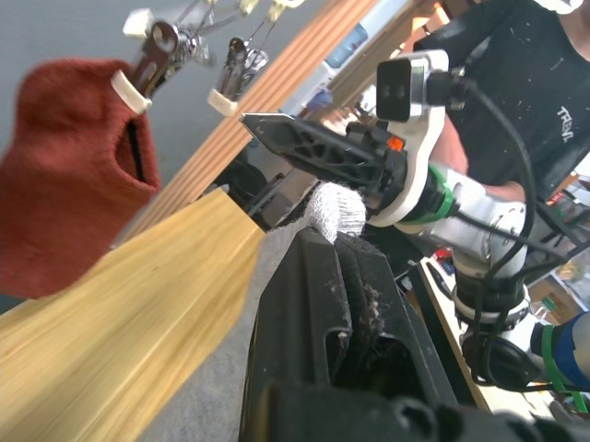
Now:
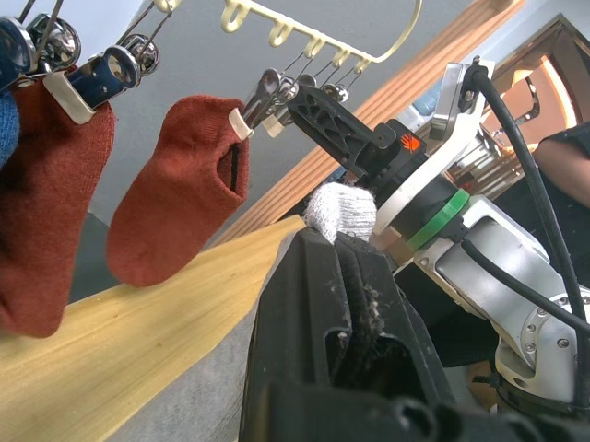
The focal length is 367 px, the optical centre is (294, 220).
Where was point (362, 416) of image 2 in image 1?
on the gripper
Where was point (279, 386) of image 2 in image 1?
on the gripper
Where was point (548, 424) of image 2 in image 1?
on the gripper
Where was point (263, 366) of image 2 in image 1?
on the gripper
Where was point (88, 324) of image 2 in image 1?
out of view
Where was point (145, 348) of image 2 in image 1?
[59, 379]
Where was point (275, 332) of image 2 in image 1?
on the gripper
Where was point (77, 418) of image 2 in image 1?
out of view
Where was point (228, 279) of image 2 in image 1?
[151, 274]
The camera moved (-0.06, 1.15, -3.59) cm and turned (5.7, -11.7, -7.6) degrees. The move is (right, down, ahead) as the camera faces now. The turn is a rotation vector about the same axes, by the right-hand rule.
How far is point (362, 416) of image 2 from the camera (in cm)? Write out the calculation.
Same point in image 1: it moves with the camera, so can't triangulate
Depth ≈ 5.0 cm
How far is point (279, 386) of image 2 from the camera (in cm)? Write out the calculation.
Same point in image 1: it moves with the camera, so can't triangulate
Depth ≈ 5.1 cm
